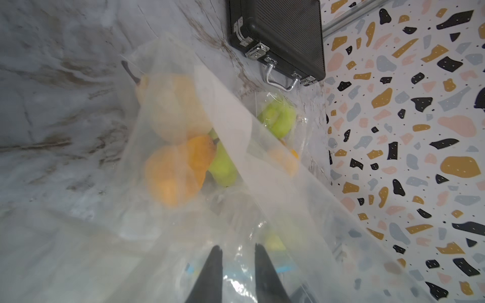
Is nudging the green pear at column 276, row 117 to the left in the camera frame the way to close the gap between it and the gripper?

yes

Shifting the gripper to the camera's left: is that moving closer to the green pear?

no

